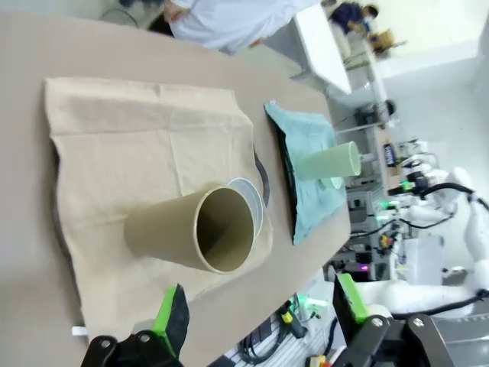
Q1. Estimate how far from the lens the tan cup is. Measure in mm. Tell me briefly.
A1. It's roughly 234 mm from the lens.

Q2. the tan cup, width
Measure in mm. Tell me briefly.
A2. Something like 76 mm.

